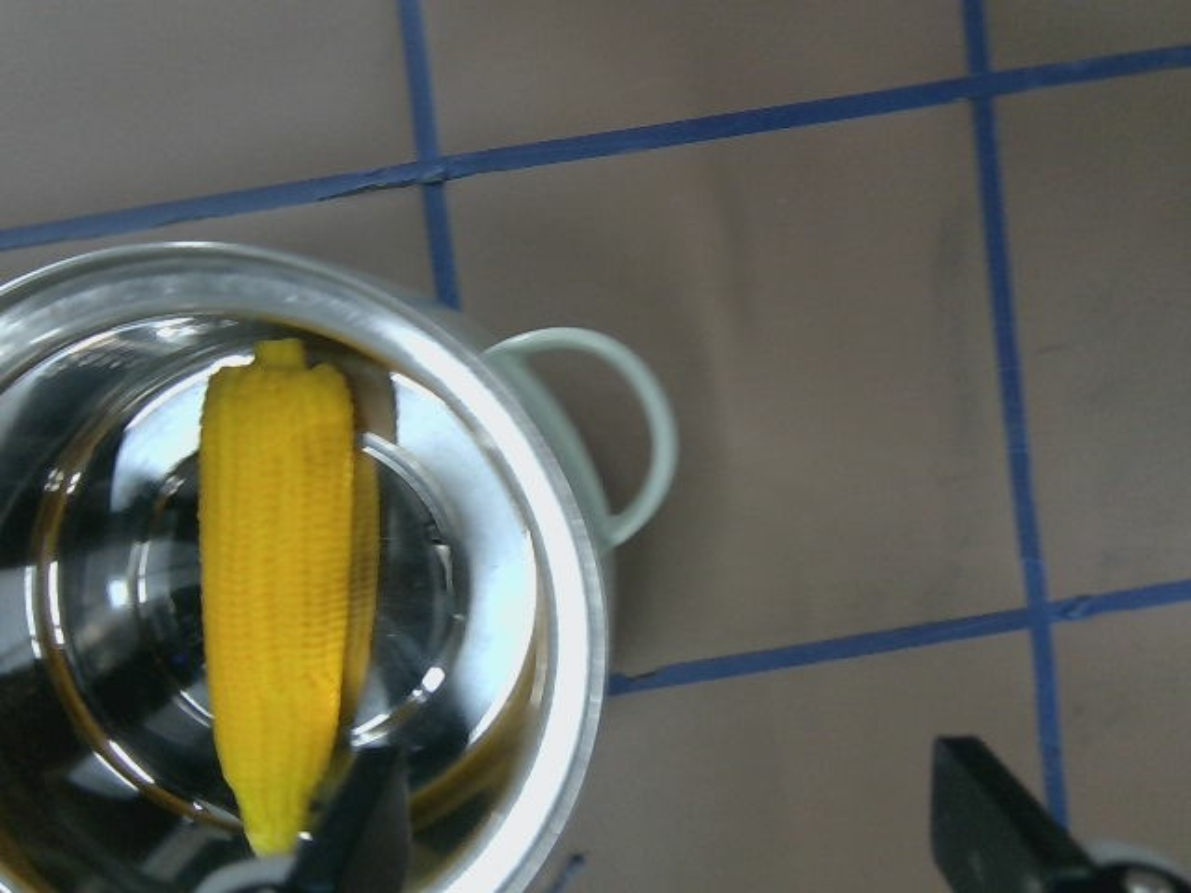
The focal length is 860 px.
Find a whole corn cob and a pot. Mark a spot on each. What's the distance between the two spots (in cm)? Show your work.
Whole corn cob: pixel (287, 497), depth ≈ 29.1 cm
Pot: pixel (503, 531), depth ≈ 33.4 cm
Gap in the image plane ≈ 7.0 cm
Depth gap = 33.4 − 29.1 = 4.3 cm
Distance = √(gap in the image plane² + depth gap²) = √(7.0² + 4.3²) = 8.2 cm
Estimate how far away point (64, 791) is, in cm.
30.5
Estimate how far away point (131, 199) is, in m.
0.373
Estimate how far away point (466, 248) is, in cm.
37.7
